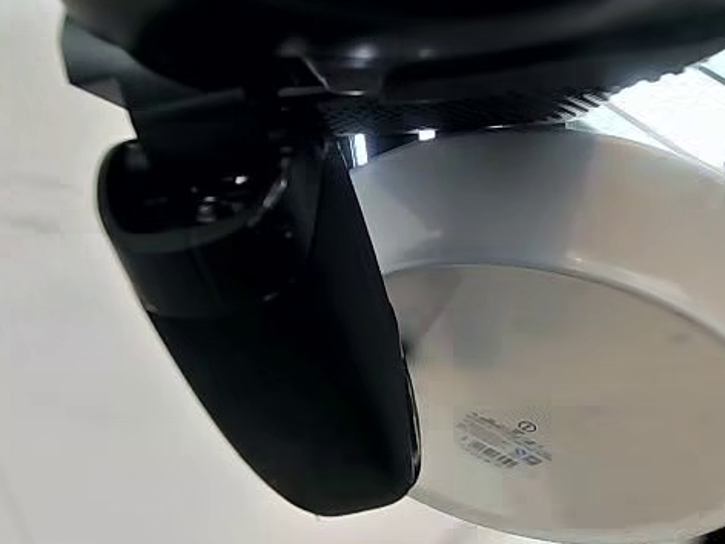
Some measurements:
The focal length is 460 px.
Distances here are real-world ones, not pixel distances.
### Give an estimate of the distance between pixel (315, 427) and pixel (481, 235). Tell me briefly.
They're about 2.2 inches apart.

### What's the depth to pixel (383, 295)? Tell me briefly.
3.1 inches or so.

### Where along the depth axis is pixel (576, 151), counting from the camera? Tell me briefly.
It's roughly 4.1 inches from the lens.

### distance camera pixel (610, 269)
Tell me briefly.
That's 3.9 inches.

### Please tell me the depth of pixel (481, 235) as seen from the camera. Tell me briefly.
Roughly 4.2 inches from the viewpoint.

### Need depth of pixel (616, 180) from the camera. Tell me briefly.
Depth: 4.1 inches.

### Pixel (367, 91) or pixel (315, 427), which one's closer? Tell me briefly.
Pixel (367, 91) is nearer the lens.

